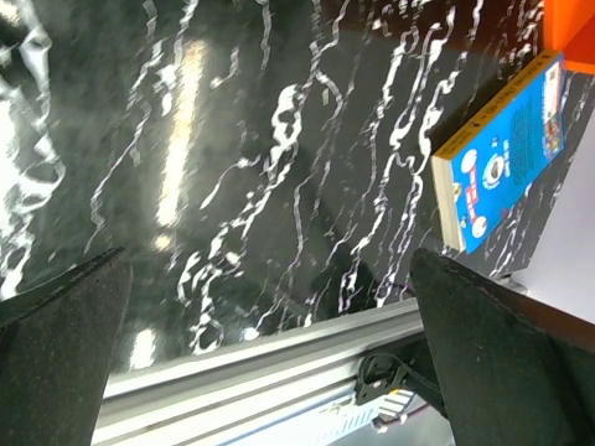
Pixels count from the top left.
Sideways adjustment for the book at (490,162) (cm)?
For the book at (490,162): 21.4 cm to the right.
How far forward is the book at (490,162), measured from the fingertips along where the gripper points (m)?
Still 0.261 m.
